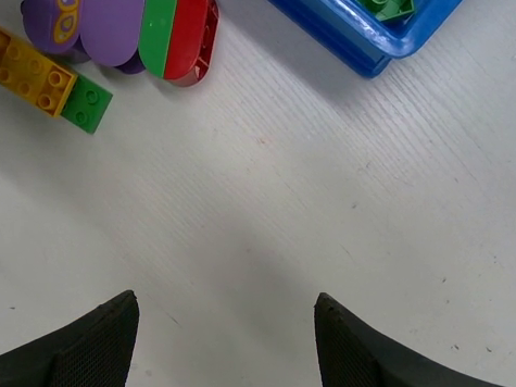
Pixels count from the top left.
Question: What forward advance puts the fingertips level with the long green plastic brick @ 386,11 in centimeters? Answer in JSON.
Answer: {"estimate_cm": 19.0}

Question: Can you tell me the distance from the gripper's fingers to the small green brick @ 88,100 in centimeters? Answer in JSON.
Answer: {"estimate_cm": 21.3}

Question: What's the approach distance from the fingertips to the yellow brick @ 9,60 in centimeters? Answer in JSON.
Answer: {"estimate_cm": 18.9}

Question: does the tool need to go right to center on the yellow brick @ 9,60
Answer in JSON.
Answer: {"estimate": false}

